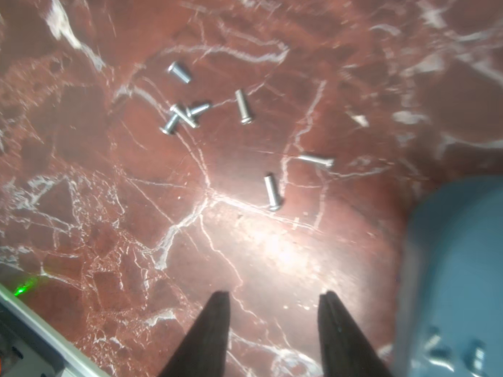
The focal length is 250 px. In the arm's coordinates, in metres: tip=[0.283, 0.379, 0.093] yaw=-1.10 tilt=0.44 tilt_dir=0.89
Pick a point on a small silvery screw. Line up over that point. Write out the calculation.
Small silvery screw: pixel (245, 113)
Spot straight below the gripper: (296, 233)
Gap right in the image ≈ -0.036 m
Gap up in the image ≈ 0.079 m
Image right, in the arm's axes = (cos(yaw), sin(yaw)) = (cos(-1.10), sin(-1.10)) = (0.454, -0.891)
Image up, in the arm's axes = (-sin(yaw), cos(yaw)) = (0.891, 0.454)
Move = gap right × image right + gap up × image up = -0.036 × (0.454, -0.891) + 0.079 × (0.891, 0.454) = (0.054, 0.068) m
Goal = tip + move = (0.283, 0.379) + (0.054, 0.068) = (0.337, 0.447) m
Distance to move = √(0.054² + 0.068²) = 0.087 m
Already lined up (within 0.02 m)? 0.087 ≥ 0.02, so no
